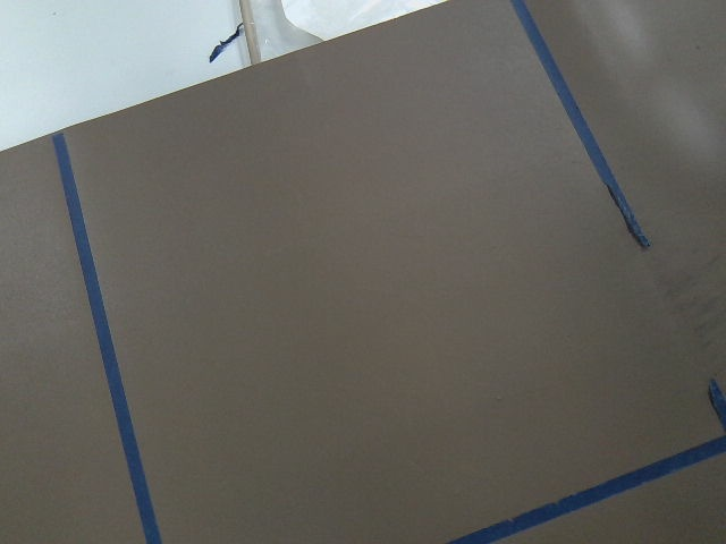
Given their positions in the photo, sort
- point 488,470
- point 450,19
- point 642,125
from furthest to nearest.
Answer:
point 450,19 > point 642,125 > point 488,470

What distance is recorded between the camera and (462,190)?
0.41 meters

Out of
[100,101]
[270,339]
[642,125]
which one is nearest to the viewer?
[270,339]

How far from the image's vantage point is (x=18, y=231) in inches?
16.55

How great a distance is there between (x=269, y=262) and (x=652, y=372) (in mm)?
291

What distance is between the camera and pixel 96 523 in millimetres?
368

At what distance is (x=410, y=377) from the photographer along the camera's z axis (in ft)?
1.25

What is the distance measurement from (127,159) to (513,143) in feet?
1.02

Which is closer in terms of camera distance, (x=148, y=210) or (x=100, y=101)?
(x=148, y=210)

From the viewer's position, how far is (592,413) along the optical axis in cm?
37.1

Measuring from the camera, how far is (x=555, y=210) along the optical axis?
1.332ft

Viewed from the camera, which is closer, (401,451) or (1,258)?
(401,451)

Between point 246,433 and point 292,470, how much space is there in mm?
42

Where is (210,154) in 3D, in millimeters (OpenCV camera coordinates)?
(-125, -98, 429)

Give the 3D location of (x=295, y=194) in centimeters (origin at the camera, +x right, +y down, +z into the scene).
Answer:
(-5.4, -6.4, 41.8)

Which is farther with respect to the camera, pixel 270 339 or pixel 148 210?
pixel 148 210

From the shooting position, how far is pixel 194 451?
37.7 cm

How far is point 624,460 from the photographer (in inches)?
14.29

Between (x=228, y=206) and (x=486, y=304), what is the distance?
0.21 metres

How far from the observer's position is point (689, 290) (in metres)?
0.39

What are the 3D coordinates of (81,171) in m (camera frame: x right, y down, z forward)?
(-0.231, -0.085, 0.431)

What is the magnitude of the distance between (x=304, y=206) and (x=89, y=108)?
0.970 feet

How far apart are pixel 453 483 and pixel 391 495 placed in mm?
43
